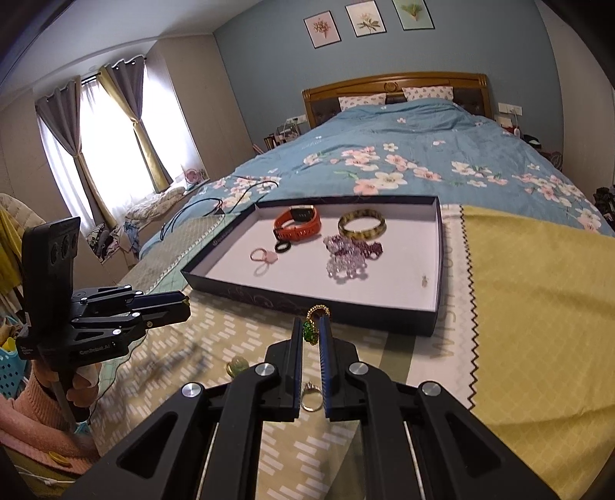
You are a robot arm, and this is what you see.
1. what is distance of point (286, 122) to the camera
~234.5 centimeters
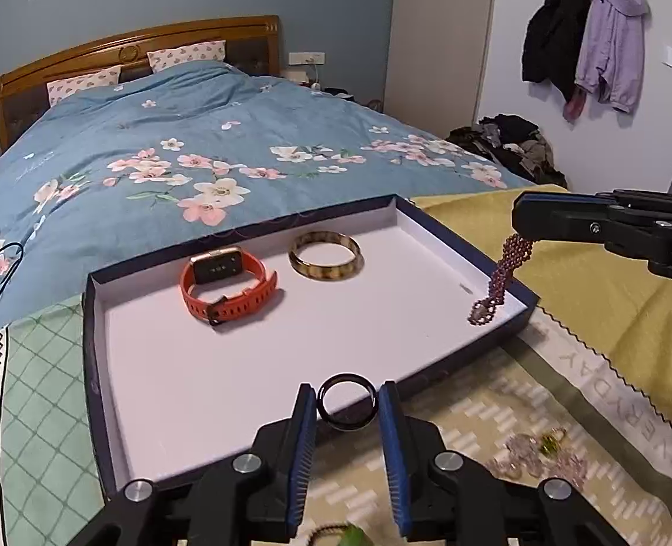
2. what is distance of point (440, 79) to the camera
~201.1 centimeters
